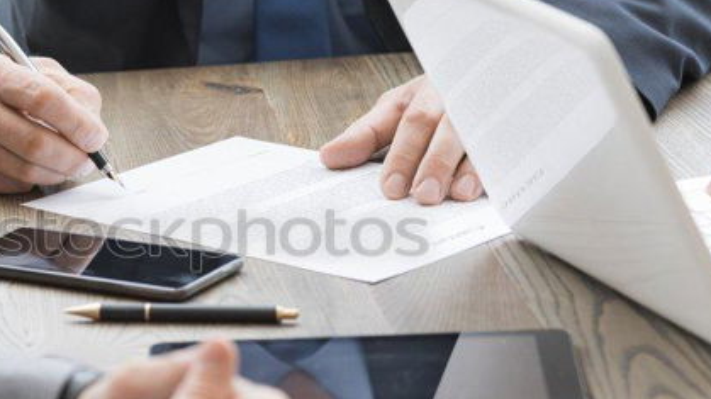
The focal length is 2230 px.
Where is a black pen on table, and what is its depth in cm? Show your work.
Pixel: (184, 313)
Endpoints: (65, 311), (297, 316)
Span in the image = √((297 − 65)² + (316 − 311)²) = 232 px
True span ≈ 13.0 cm
Depth = focal length × true span / span in the image = 2230 × 13.0 / 232 = 125.0 cm
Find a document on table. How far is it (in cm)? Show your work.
Pixel: (280, 209)
Endpoints: (33, 202), (504, 233)
Span in the image = √((504 − 33)² + (233 − 202)²) = 472 px
True span ≈ 30.0 cm
Depth = focal length × true span / span in the image = 2230 × 30.0 / 472 = 141.7 cm
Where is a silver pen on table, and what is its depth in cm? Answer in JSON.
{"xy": [27, 63], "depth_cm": 151.8}
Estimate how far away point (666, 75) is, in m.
1.581
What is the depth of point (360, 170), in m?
1.497
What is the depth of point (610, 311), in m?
1.243
